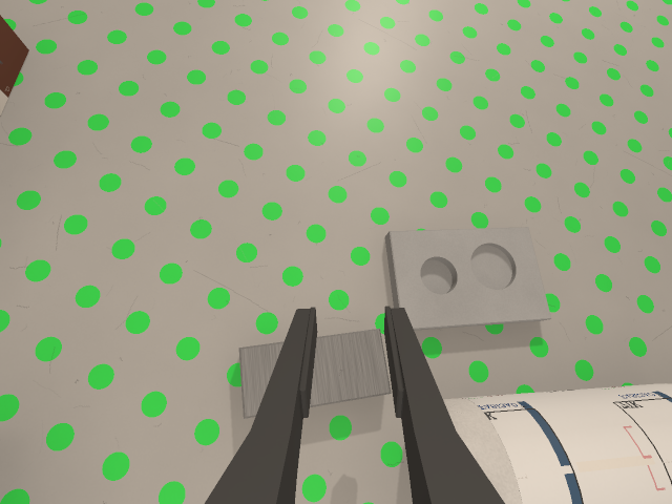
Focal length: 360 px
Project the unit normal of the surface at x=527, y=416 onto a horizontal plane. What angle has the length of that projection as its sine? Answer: 54 degrees
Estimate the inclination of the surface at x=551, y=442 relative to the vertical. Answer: 58 degrees
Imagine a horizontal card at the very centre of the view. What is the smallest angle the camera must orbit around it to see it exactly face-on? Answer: 19 degrees
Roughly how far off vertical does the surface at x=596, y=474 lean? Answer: 78 degrees
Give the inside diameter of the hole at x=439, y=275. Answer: 19 mm
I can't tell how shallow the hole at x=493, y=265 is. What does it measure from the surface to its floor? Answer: 3 mm
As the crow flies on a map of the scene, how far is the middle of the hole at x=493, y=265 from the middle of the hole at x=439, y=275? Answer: 30 mm
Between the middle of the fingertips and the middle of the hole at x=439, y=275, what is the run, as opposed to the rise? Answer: 56 mm
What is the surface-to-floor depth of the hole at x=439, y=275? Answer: 6 mm
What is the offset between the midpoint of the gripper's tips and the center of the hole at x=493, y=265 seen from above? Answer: 85 mm
